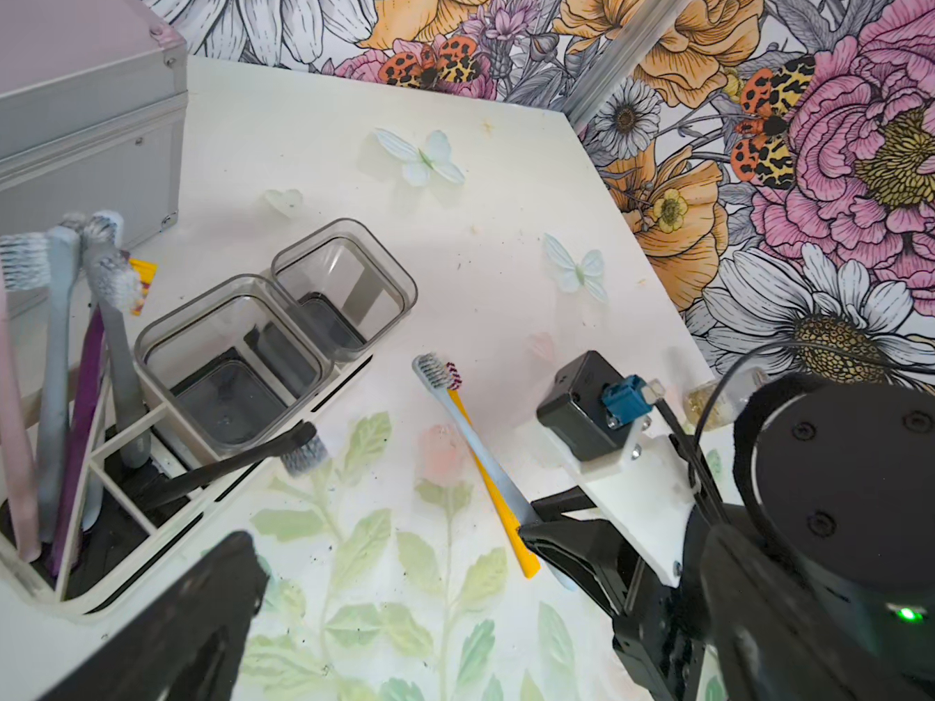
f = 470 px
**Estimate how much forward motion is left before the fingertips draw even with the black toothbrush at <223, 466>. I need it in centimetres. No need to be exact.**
10 centimeters.

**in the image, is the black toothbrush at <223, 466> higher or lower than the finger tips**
Higher.

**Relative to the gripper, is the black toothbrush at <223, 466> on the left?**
Yes.

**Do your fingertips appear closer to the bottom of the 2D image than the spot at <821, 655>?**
No.

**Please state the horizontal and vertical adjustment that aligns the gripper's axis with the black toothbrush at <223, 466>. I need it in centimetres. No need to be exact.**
Left: 12 centimeters, down: 8 centimeters.

